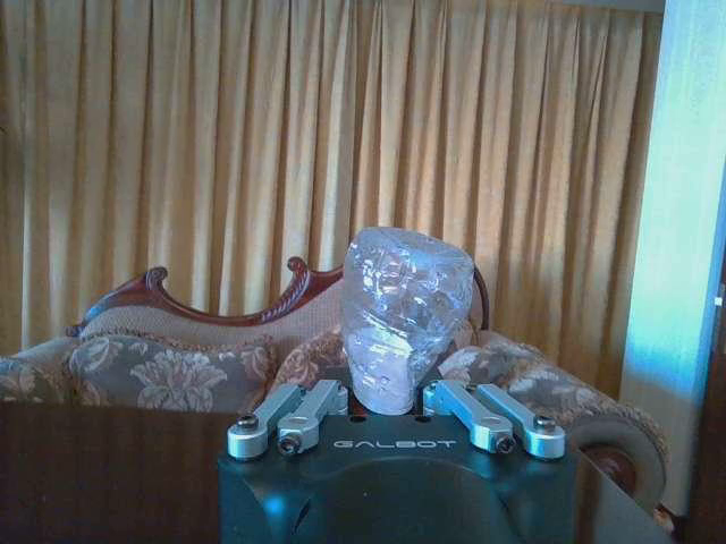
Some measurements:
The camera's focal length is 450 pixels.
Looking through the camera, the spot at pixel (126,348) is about 1.55 m away.
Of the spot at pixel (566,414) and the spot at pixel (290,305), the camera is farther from the spot at pixel (290,305).
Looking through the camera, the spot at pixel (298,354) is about 1.58 m away.
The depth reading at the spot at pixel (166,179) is 2.27 m.
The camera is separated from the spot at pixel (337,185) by 2.29 m.
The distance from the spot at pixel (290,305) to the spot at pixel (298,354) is 0.31 m.
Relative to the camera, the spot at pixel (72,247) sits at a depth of 2.29 m.
